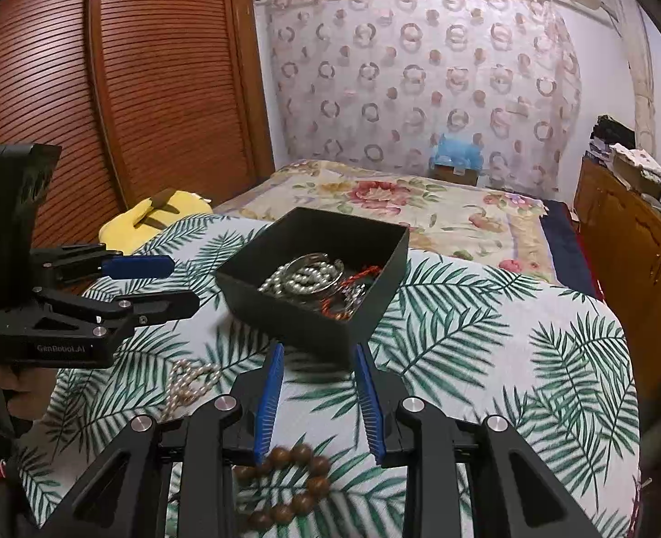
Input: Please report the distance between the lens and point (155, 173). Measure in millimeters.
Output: 851 mm.
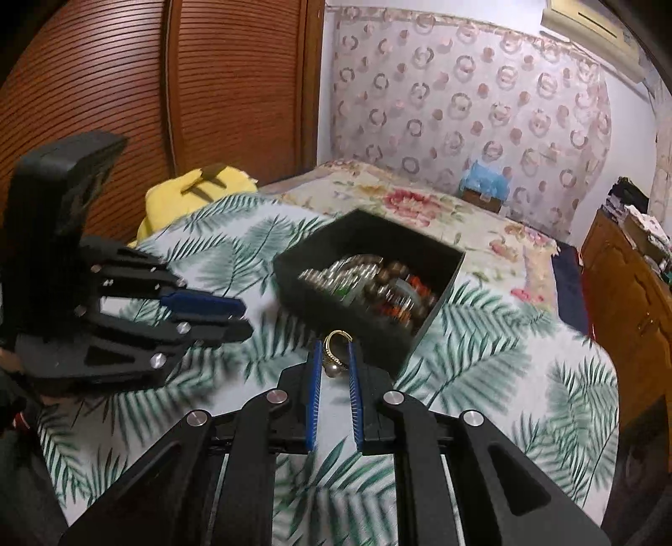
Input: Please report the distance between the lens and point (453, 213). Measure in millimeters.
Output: 1085 mm.
